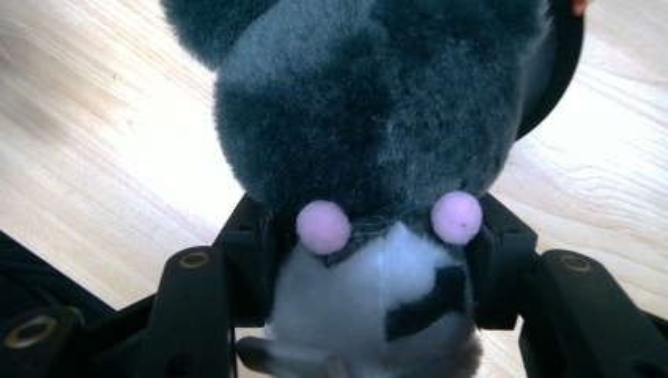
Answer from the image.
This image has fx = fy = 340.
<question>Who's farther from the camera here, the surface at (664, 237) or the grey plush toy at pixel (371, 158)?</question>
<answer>surface at (664, 237)</answer>
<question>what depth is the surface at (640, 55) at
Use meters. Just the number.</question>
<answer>0.23</answer>
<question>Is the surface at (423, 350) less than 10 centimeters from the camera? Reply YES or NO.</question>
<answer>YES</answer>
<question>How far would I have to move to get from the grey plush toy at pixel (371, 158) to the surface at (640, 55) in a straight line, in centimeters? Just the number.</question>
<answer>26</answer>
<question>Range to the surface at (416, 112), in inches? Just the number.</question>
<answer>3</answer>
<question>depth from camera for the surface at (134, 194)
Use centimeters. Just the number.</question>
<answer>27</answer>
